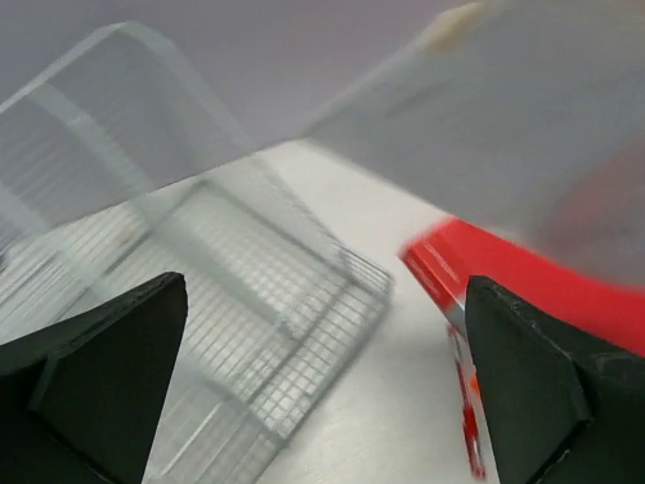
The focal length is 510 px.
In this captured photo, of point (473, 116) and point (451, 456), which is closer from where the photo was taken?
point (473, 116)

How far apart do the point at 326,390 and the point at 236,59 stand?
371 millimetres

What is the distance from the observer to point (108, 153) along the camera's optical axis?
56.4cm

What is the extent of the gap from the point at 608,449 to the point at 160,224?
62.3 cm

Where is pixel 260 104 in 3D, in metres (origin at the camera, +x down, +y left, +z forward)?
(-0.171, 0.076, 0.627)

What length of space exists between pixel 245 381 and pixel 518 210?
34.3 cm

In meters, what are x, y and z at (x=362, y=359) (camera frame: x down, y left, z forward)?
(0.123, -0.042, 0.534)

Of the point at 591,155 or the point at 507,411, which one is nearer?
the point at 507,411

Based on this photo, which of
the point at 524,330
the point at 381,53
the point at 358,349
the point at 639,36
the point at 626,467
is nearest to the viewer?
the point at 626,467

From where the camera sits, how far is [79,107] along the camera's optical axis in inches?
19.57

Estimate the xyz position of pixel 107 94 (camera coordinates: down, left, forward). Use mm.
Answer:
(-147, 214, 505)

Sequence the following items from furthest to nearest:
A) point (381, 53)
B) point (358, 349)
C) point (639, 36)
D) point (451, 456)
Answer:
point (381, 53)
point (358, 349)
point (451, 456)
point (639, 36)

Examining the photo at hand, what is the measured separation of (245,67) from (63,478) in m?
0.542

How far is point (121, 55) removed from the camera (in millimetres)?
485

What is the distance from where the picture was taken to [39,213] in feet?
1.980

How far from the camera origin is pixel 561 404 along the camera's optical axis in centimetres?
8.2

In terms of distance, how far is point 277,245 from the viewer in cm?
61.2

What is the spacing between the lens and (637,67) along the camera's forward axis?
0.202m

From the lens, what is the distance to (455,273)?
0.549 meters

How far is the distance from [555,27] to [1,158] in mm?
523

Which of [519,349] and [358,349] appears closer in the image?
[519,349]

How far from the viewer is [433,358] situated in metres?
0.525

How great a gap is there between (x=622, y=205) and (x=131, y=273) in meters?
0.523
